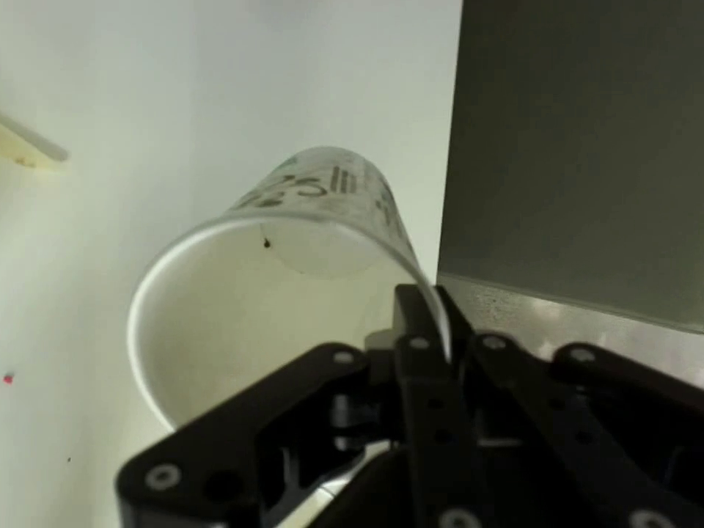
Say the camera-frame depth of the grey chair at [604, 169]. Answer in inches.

Approx. 21.4 inches.

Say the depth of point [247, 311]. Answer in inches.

Approx. 8.3 inches.

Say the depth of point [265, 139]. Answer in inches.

Approx. 13.8 inches.

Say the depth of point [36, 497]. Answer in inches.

Approx. 13.1 inches.

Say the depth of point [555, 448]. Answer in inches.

Approx. 3.4 inches.

